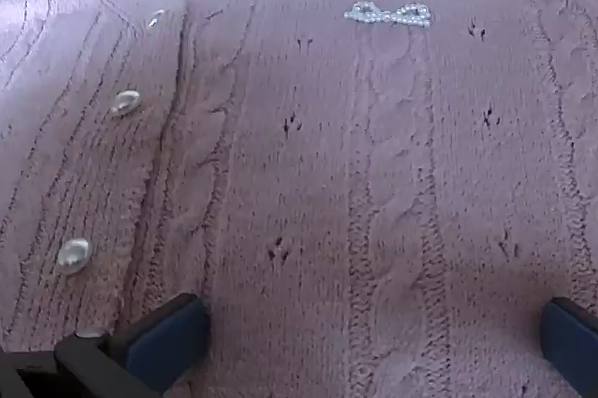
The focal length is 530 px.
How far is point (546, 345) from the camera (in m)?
0.126
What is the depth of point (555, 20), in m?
0.207
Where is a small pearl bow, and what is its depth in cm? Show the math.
Position in the image: (388, 15)
Endpoints: (345, 12), (431, 15)
Span in the image = sqrt((431 - 345)^2 + (15 - 12)^2) = 86 px
Real span ≈ 3.7 cm
Depth = focal length * real span / span in the image = 530 * 3.7 / 86 = 22.8 cm
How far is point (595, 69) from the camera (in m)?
0.188
